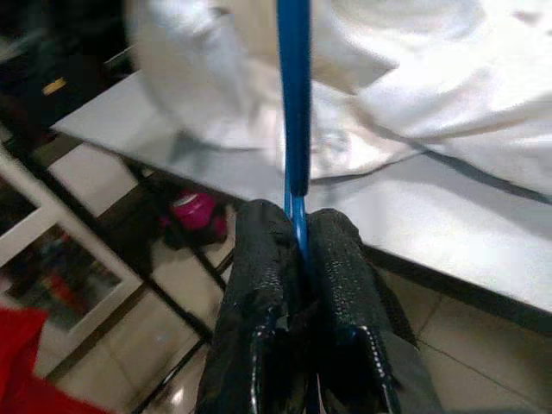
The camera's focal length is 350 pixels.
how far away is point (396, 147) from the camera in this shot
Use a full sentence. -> The camera's distance to point (396, 147) comes out to 196 mm.
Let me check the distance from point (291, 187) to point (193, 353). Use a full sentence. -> A string stretched from point (291, 187) to point (193, 353) would measure 969 mm.
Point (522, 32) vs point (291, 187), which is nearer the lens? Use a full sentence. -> In the depth comparison of point (522, 32) and point (291, 187), the closer one is point (291, 187).
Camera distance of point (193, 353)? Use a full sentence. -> The depth of point (193, 353) is 926 mm.
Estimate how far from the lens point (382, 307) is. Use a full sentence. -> The range from the camera to point (382, 307) is 62 mm.
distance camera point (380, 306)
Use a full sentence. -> The camera's distance to point (380, 306) comes out to 62 mm.
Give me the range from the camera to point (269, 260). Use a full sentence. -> The picture puts point (269, 260) at a depth of 68 mm.
